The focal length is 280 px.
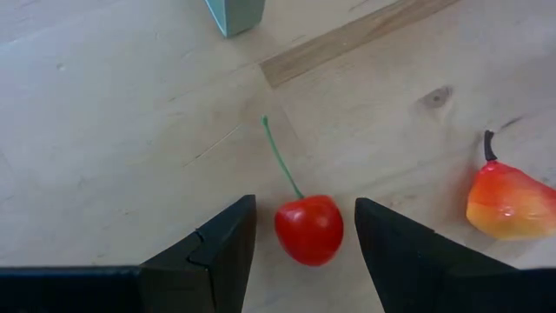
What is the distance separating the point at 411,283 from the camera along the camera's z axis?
70 mm

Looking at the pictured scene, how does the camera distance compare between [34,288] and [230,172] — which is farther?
[230,172]

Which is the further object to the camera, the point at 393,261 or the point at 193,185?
the point at 193,185

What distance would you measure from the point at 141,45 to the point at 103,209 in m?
0.06

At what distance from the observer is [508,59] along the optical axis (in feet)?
0.44

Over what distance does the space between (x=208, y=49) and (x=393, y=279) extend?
10.0 centimetres

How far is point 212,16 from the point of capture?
0.11m

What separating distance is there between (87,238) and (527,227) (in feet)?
0.53

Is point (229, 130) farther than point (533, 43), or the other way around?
point (533, 43)

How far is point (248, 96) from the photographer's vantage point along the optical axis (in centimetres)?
10.9

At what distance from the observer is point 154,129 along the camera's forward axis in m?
0.10

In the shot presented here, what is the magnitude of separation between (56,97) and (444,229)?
0.529ft

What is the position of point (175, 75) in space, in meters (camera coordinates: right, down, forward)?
(-0.039, -0.031, 0.105)

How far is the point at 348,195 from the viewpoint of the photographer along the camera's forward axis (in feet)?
0.38

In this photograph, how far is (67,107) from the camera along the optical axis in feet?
0.32

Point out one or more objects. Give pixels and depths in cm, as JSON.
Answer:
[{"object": "small red cherry", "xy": [309, 228], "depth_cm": 9.4}, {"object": "little orange-red pear", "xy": [510, 202], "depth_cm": 10.6}]

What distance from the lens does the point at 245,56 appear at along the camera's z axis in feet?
0.36

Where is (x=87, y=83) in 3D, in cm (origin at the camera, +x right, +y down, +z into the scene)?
(-6.9, -2.7, 9.9)
